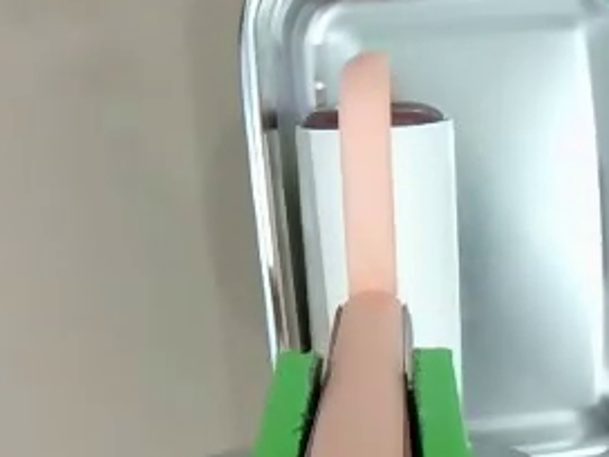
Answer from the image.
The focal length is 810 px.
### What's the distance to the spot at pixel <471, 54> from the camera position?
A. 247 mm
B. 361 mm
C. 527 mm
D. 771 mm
A

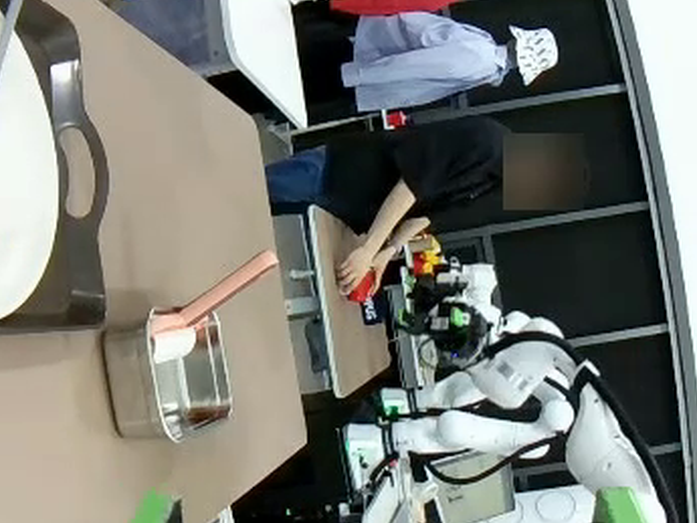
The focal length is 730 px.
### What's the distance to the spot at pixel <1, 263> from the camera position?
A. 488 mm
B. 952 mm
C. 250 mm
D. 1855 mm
A

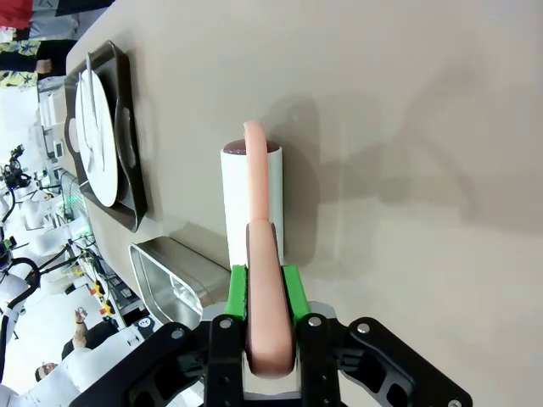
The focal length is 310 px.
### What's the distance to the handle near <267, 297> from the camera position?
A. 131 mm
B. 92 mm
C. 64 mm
A

